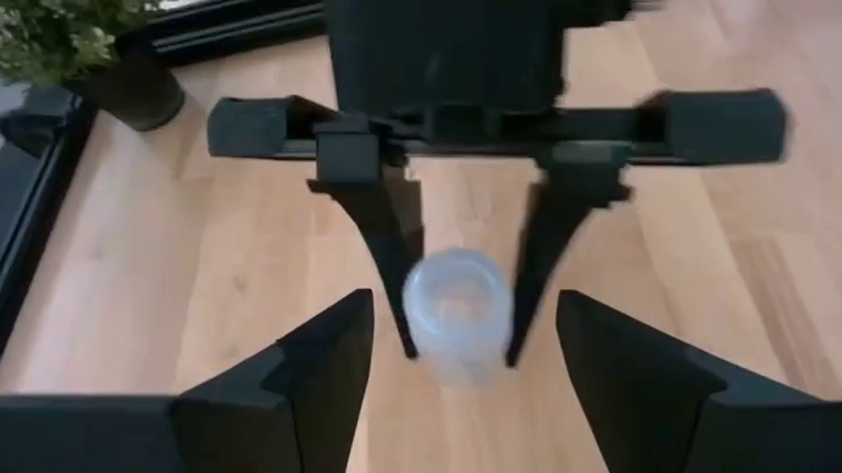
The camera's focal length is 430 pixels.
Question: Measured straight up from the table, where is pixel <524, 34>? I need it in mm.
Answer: 215

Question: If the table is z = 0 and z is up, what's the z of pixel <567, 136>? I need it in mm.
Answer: 154

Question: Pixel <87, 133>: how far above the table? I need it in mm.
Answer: 0

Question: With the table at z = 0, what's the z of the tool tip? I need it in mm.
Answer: 163

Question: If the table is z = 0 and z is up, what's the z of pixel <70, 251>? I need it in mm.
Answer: 0

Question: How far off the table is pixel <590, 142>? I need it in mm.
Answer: 152

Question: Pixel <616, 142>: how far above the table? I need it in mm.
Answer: 151

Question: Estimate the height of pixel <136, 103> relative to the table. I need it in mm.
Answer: 36

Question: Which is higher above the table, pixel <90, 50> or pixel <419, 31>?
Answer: pixel <419, 31>

